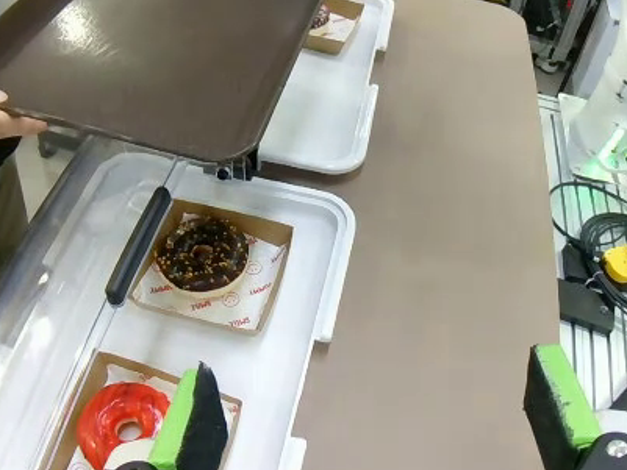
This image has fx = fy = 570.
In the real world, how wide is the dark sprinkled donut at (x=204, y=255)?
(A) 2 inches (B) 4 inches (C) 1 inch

(B) 4 inches

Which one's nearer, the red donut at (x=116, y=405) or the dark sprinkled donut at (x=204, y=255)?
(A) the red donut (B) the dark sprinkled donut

(A) the red donut

